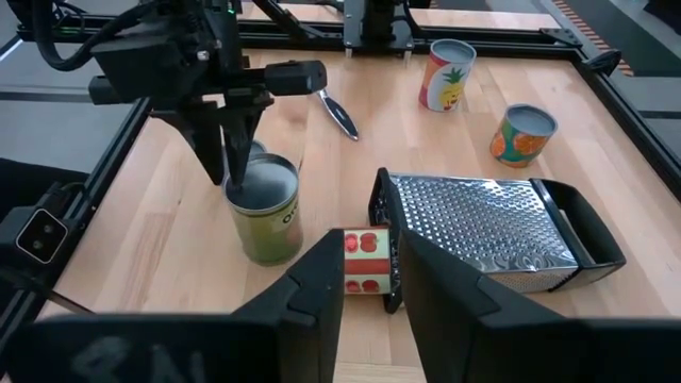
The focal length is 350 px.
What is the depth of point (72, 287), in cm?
34.1
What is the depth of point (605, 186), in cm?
44.7
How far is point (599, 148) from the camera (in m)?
0.491
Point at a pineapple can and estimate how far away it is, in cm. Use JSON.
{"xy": [452, 54], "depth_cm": 48.9}
